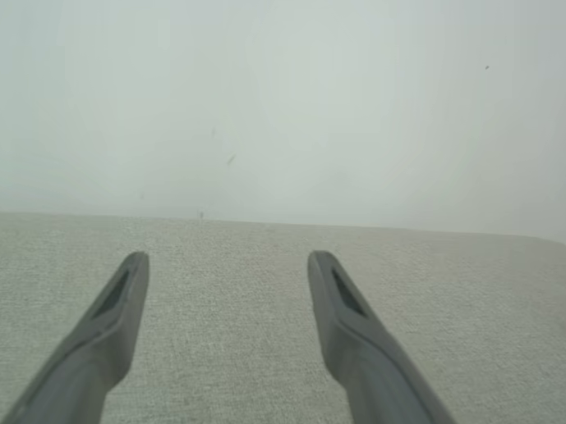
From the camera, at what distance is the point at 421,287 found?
1.081 ft

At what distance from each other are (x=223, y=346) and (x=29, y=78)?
393 millimetres

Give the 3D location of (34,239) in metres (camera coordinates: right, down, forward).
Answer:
(-0.169, 0.019, 0.255)

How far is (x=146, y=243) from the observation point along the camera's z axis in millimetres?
288

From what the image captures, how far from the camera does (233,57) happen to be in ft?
1.61

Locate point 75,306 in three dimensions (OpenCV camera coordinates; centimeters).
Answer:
(-11.0, 5.0, 20.1)

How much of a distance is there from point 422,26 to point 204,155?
1.086 ft

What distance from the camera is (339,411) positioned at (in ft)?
0.63

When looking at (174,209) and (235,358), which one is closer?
(235,358)

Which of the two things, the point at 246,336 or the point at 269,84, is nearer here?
the point at 246,336

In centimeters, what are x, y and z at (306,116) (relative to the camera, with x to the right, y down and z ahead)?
(3.1, -12.9, 56.2)

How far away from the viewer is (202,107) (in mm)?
504

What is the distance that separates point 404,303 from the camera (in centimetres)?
29.9

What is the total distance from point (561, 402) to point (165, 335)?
22.6 cm

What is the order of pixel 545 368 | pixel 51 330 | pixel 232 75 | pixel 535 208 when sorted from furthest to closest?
pixel 535 208
pixel 232 75
pixel 545 368
pixel 51 330

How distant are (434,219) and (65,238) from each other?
614 millimetres

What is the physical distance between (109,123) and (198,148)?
0.12 m

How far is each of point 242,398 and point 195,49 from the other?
40.9 cm

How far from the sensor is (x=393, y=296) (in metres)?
0.30

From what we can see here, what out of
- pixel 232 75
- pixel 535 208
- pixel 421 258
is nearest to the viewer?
pixel 421 258

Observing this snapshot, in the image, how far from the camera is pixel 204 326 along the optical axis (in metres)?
0.21

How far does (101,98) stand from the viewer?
455 millimetres

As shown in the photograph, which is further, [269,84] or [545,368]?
[269,84]
